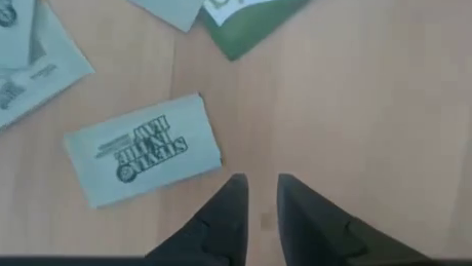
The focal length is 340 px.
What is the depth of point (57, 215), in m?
0.15
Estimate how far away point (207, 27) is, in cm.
14.2
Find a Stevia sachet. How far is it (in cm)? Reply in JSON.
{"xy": [144, 150], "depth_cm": 14.6}
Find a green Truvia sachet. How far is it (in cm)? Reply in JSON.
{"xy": [259, 0], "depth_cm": 14.1}
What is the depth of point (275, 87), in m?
0.15
